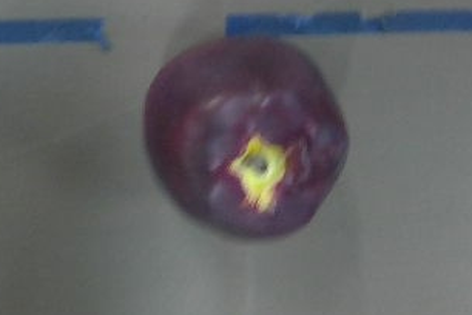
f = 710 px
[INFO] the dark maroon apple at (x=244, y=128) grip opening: 8 centimetres
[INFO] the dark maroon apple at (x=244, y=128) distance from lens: 26 centimetres
